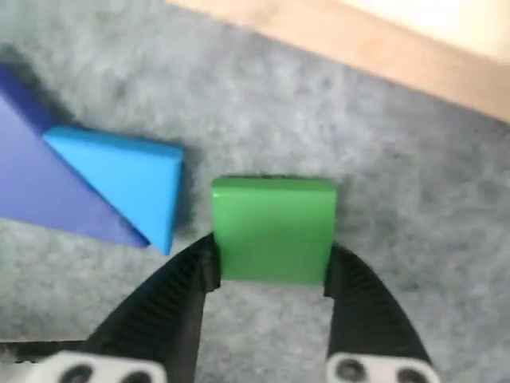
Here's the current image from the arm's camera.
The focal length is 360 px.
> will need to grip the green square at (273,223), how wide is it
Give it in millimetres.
approximately 34 millimetres
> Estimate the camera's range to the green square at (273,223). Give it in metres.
approximately 0.100 metres
